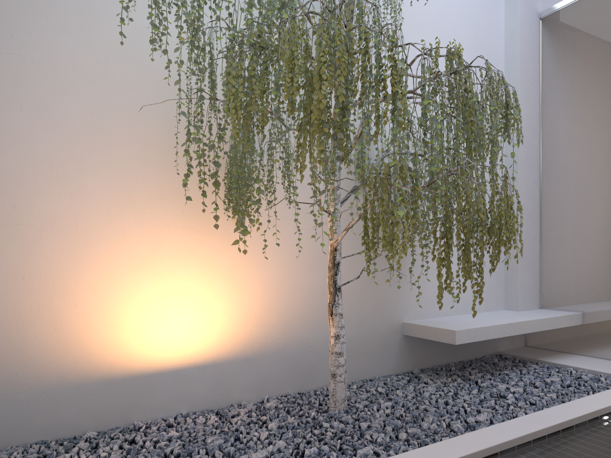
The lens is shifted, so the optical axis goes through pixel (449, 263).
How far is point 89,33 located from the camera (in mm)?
2787

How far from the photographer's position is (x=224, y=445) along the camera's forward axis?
2.55 meters

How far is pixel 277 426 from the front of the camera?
9.19 ft

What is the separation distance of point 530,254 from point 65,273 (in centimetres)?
351

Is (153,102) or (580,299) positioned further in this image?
(580,299)

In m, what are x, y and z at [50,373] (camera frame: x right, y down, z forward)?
(-2.12, 0.59, 2.70)

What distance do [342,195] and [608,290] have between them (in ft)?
7.68

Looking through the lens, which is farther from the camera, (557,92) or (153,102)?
(557,92)

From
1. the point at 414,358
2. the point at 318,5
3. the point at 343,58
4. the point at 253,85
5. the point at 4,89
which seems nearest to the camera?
the point at 343,58

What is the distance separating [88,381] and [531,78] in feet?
13.6

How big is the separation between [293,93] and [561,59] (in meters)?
3.28

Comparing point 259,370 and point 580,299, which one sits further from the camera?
point 580,299

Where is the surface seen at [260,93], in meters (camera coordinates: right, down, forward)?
(-0.85, -0.76, 2.24)

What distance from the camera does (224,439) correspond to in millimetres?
2629

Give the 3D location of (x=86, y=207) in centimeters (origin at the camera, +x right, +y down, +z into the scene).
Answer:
(-201, -31, 279)

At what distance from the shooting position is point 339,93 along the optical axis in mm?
1929

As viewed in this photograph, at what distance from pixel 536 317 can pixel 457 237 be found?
1.92m

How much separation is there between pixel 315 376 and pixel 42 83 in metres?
2.36

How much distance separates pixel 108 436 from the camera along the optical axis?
2.76 m

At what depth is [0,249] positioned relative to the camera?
2.57m

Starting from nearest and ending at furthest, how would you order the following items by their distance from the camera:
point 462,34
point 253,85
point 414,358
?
point 253,85 < point 414,358 < point 462,34

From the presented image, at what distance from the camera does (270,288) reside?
3419 millimetres

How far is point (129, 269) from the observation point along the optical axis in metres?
2.91
